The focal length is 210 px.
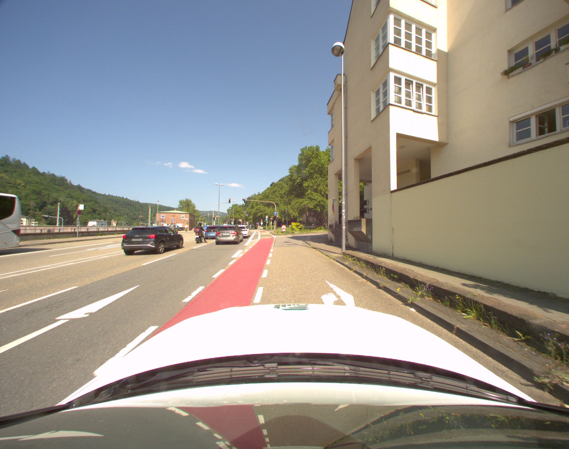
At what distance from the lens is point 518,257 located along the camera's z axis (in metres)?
4.60

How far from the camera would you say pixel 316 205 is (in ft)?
110

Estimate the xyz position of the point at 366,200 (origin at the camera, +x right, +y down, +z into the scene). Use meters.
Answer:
(7.62, -2.22, 20.71)

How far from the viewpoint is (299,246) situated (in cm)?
1445

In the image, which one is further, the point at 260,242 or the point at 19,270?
the point at 260,242

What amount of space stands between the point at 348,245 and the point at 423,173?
8.00 m

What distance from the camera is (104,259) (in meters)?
9.83

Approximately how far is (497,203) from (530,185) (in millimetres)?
692

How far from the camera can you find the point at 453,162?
1023cm

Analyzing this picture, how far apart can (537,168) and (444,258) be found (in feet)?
10.0

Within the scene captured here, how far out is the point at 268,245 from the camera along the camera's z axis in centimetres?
1589

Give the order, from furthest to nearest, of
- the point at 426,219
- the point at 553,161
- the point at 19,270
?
the point at 19,270 → the point at 426,219 → the point at 553,161

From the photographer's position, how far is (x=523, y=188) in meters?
4.51

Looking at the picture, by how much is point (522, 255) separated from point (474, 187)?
1.89m

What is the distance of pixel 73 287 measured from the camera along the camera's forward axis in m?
5.30

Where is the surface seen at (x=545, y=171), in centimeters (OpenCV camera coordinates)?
(503, -99, 416)

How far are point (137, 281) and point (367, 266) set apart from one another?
675 centimetres

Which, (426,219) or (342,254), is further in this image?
(342,254)

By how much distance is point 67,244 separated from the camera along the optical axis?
59.6ft

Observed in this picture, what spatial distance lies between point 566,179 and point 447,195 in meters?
2.49

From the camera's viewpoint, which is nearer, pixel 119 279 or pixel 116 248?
pixel 119 279

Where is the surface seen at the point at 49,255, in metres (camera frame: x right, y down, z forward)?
(-13.40, 1.77, 11.91)

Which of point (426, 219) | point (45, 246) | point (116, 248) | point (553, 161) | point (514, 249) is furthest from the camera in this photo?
point (45, 246)
